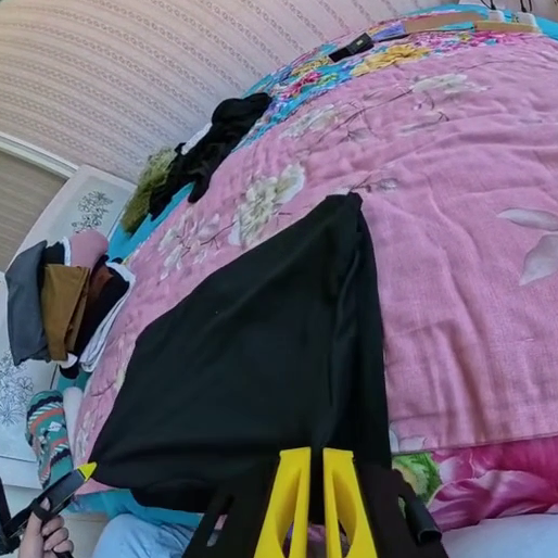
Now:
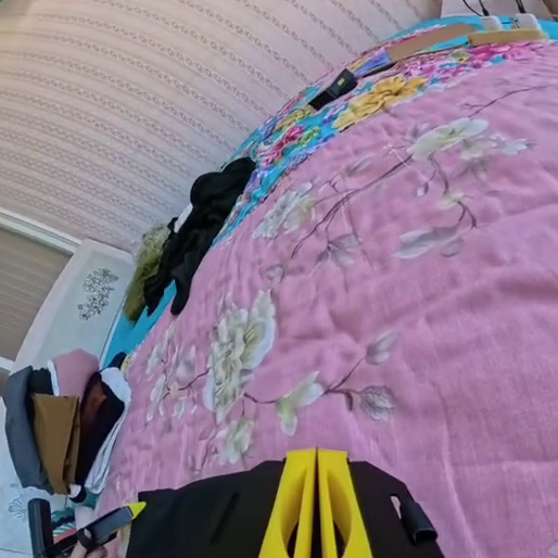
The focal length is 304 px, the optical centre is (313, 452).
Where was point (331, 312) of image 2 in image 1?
[351, 162]
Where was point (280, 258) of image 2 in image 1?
[307, 145]
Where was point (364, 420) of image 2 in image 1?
[377, 195]
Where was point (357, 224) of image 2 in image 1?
[371, 122]
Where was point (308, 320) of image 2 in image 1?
[334, 168]
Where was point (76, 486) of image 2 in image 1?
[73, 356]
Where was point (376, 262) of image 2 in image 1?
[384, 138]
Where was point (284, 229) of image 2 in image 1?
[310, 130]
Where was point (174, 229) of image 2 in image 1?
[182, 151]
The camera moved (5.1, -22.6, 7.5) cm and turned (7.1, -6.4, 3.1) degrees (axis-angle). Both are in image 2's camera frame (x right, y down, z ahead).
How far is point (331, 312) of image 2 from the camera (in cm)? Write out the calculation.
In image 1: (351, 162)
Lens distortion: too large to triangulate
Estimated depth: about 26.2 cm
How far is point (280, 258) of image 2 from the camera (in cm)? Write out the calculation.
In image 1: (307, 145)
Lens distortion: too large to triangulate
Estimated depth: about 35.2 cm
